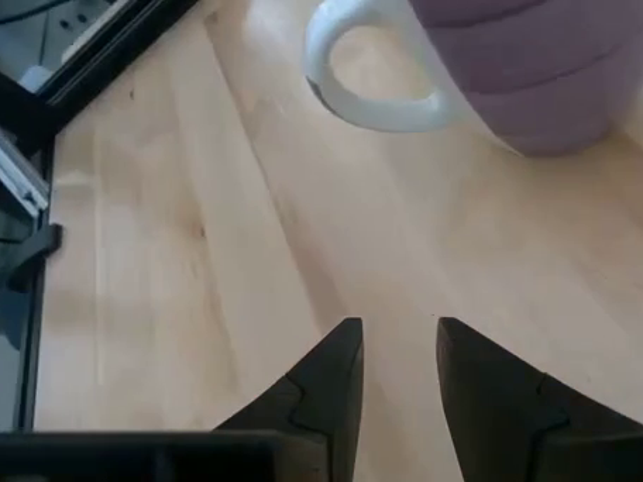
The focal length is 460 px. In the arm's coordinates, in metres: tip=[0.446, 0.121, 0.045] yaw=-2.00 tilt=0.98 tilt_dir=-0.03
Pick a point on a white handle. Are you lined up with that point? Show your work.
White handle: at (365, 85)
Going straight down, the gripper lands at: (481, 385)
Offset right in the image ≈ -0.043 m
Offset up in the image ≈ 0.167 m
Image right, in the arm's axes = (cos(yaw), sin(yaw)) = (cos(-2.00), sin(-2.00)) = (-0.416, -0.909)
Image up, in the arm's axes = (-sin(yaw), cos(yaw)) = (0.909, -0.416)
Move = offset right * image right + offset up * image up = -0.043 * (-0.416, -0.909) + 0.167 * (0.909, -0.416) = (0.170, -0.030) m
Target = tip + move = (0.446, 0.121) + (0.170, -0.030) = (0.616, 0.091) m
Distance to move = sqrt(0.170^2 + (-0.030)^2) = 0.173 m
Lined up (within 0.02 m)? 0.173 >= 0.02, so no
